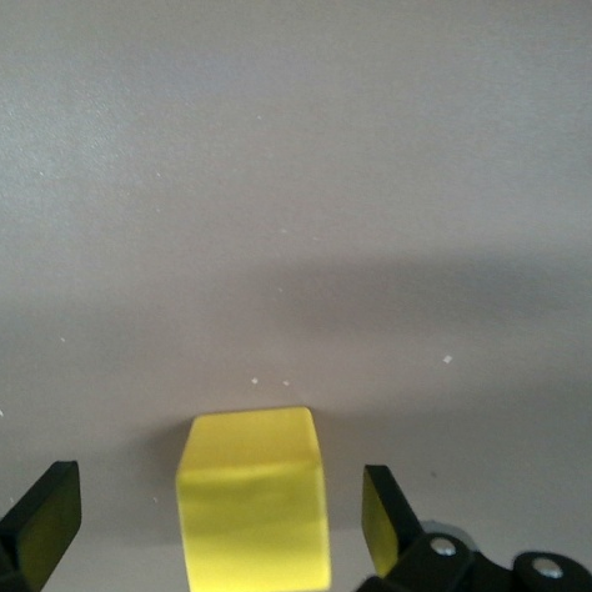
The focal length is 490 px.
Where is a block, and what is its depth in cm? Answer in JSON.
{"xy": [256, 501], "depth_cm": 16.1}
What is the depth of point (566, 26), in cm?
17.8
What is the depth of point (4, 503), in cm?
21.5
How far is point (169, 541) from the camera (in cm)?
21.8
